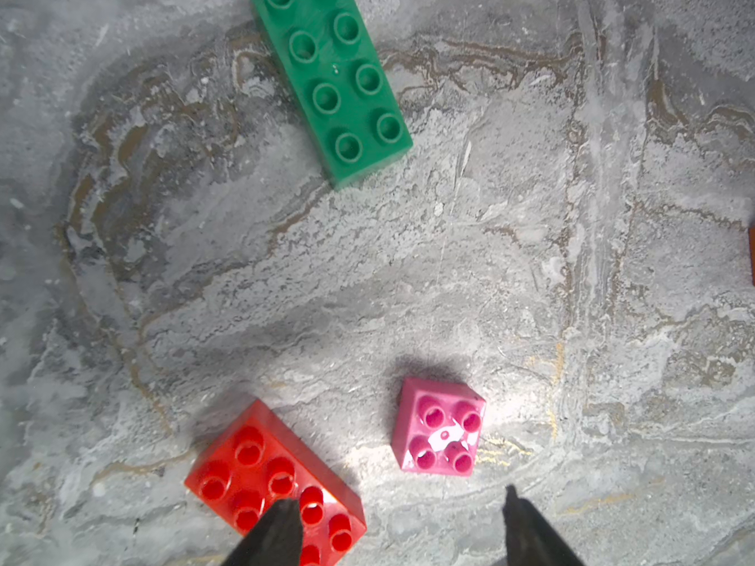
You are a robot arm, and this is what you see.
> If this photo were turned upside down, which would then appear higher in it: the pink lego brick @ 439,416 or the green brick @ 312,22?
the pink lego brick
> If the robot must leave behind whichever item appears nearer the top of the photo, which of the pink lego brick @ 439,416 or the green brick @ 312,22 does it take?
the pink lego brick
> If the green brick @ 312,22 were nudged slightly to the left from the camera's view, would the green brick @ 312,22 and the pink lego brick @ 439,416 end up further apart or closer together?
further apart
